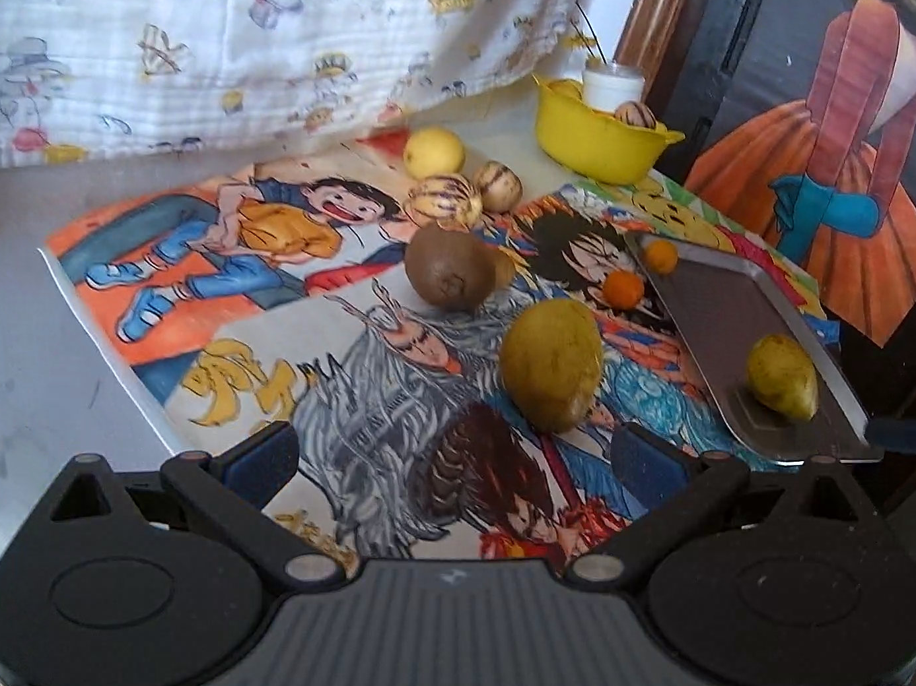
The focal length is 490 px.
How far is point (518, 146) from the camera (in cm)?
64.3
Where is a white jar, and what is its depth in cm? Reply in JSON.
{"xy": [609, 86], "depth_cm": 55.0}
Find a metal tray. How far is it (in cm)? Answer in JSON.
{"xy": [720, 300], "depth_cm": 44.2}
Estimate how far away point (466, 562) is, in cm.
6.0
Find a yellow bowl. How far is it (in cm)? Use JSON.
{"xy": [584, 140], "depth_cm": 57.4}
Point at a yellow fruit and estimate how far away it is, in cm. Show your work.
Pixel: (551, 363)
Endpoints: (551, 299), (551, 432)
Apparent size = 432 − 299 = 133 px
Actual size ≈ 6.8 cm
Distance = focal length × actual size / apparent size = 490 × 6.8 / 133 = 25.1 cm
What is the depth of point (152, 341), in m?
0.20
